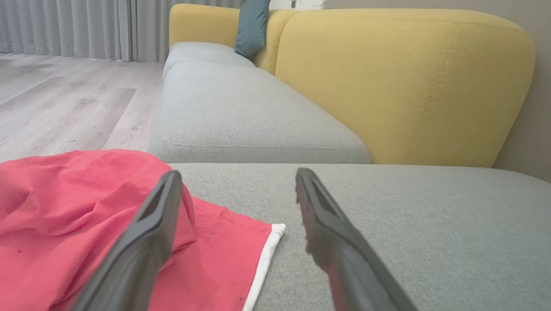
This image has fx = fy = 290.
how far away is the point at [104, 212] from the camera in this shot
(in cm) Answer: 22.7 cm.
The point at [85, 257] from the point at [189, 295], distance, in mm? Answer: 84 mm.
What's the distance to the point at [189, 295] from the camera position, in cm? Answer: 22.5 cm.
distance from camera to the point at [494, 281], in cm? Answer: 32.8 cm.
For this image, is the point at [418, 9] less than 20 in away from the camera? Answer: No.
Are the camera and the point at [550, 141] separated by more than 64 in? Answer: No.
